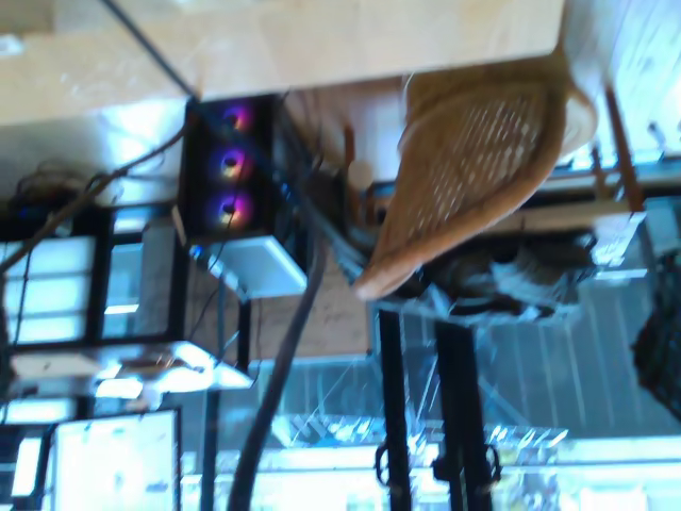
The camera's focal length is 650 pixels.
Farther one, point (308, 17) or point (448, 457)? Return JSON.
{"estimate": "point (448, 457)"}
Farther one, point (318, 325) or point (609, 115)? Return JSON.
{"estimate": "point (318, 325)"}
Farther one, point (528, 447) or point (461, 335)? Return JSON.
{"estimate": "point (528, 447)"}
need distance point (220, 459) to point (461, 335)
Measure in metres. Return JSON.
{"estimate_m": 1.01}
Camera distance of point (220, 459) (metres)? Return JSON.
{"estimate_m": 2.44}
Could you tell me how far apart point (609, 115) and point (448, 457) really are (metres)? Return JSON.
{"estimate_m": 1.21}
